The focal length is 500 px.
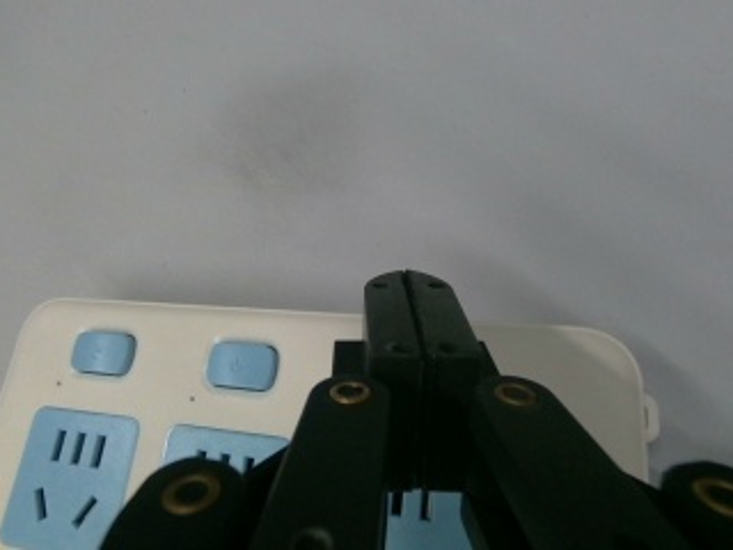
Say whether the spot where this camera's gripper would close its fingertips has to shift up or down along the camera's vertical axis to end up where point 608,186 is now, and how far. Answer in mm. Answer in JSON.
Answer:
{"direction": "up", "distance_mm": 32}

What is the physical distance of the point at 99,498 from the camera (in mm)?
121

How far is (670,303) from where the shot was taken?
13.4 cm

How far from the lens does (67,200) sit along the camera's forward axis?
0.641 feet

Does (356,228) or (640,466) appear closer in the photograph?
(640,466)

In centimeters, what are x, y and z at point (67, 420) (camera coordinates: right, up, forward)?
(-8.0, -3.9, 13.0)

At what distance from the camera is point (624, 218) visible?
14.4 cm

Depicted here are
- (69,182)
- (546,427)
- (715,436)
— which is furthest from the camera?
(69,182)

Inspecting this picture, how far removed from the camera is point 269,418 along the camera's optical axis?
4.71 inches

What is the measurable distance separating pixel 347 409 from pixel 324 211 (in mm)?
109

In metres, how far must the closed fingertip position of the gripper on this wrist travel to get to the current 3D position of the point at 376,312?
0.025

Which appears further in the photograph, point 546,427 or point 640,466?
point 640,466

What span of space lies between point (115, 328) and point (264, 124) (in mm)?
92

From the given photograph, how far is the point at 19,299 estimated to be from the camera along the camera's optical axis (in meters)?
0.185

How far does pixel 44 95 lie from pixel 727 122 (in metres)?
0.263

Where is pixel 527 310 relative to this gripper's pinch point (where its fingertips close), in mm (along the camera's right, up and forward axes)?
(40, -4, 29)

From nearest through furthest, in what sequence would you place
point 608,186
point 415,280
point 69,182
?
point 415,280, point 608,186, point 69,182

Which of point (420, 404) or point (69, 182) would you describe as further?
point (69, 182)

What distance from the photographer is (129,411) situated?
128mm

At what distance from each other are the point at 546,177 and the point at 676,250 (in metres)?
0.041

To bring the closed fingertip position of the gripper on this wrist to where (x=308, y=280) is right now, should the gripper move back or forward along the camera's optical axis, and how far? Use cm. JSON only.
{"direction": "forward", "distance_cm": 4.8}

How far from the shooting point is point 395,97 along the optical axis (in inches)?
6.93

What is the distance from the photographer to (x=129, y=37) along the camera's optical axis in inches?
8.61

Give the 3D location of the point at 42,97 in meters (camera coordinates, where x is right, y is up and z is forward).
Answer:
(-0.146, 0.080, 0.219)

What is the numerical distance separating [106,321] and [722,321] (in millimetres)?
166

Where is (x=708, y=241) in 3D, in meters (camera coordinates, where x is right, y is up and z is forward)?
(0.093, 0.009, 0.137)

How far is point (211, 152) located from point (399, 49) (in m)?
0.080
